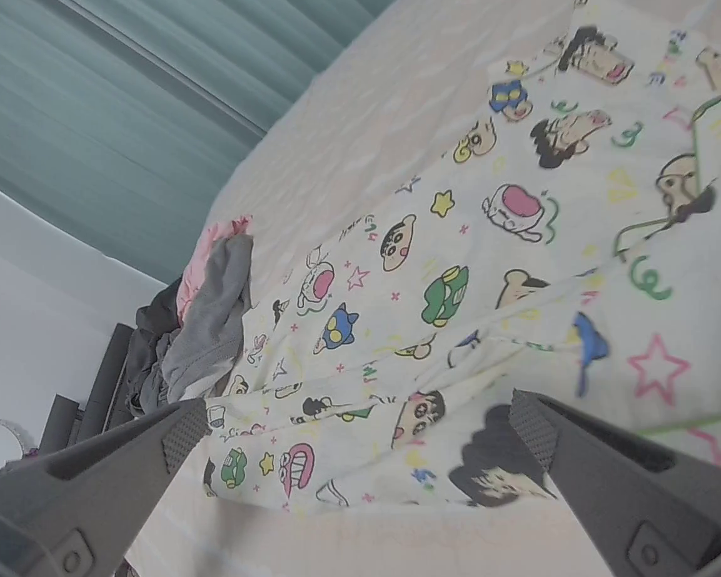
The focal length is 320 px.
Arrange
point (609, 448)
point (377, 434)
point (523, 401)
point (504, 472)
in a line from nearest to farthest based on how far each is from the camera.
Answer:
point (609, 448) < point (523, 401) < point (504, 472) < point (377, 434)

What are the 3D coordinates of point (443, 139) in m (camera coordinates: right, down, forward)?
(0.087, -0.150, 0.303)

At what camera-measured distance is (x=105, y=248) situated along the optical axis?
6.710 ft

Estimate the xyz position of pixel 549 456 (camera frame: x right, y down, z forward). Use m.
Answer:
(0.049, 0.045, 0.074)

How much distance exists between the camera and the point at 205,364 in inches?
17.06

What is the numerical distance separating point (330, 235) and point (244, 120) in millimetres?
1367

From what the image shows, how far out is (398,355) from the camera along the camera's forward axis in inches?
9.08

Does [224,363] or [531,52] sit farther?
[224,363]

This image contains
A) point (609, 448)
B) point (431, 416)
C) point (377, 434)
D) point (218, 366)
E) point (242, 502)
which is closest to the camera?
point (609, 448)

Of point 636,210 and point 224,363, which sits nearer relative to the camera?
point 636,210

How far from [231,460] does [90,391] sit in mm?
2426

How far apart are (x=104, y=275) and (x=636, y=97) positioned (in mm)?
2885

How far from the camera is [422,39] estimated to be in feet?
1.541

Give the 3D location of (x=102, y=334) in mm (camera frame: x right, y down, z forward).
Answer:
(-1904, 404, 2017)

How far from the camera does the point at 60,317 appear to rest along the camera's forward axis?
1811 mm

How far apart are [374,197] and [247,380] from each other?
0.269m

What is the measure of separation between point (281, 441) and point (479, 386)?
0.202 m

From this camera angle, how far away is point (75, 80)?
1.084m

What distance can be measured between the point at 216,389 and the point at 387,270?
348 mm

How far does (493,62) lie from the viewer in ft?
0.941

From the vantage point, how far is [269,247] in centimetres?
56.3

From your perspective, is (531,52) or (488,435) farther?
(531,52)

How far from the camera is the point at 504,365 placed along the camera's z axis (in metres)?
0.165
